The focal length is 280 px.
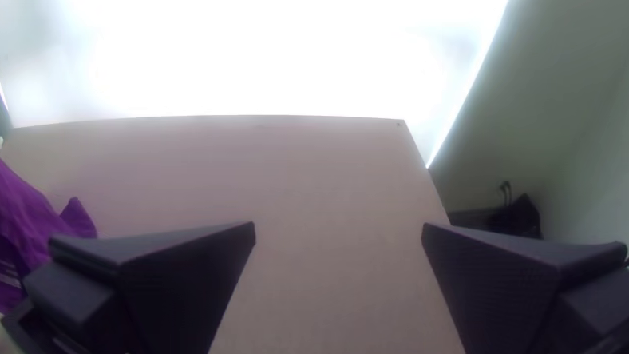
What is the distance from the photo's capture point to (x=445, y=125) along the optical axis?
86.1 cm

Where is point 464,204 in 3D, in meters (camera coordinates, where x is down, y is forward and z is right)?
(0.153, 1.282, 0.778)

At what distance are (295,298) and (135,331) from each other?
309mm

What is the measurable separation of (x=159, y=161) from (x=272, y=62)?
0.394 meters

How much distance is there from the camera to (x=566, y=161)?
101.7 cm

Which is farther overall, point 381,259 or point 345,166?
point 345,166

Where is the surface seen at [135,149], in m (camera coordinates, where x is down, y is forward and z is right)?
(-0.048, 0.459, -0.358)

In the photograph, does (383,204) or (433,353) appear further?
(383,204)

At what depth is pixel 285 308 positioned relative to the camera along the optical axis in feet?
1.043

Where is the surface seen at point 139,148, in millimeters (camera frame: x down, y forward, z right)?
(-50, 460, -348)

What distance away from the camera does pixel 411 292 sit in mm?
339

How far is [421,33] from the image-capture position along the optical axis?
609 millimetres

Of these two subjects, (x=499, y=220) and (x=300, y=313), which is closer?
(x=300, y=313)

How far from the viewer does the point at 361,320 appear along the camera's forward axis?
12.32 inches

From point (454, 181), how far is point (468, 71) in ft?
1.880

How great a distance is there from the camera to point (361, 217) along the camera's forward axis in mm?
416

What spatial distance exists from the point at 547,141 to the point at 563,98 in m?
0.268

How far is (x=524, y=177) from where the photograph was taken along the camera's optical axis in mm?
1153

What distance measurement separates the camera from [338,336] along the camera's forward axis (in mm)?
298

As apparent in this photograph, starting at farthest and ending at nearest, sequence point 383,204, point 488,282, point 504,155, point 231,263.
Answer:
1. point 504,155
2. point 383,204
3. point 231,263
4. point 488,282

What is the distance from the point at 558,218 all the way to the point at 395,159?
1379mm

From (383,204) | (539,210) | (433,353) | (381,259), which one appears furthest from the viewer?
(539,210)

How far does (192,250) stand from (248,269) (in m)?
0.301
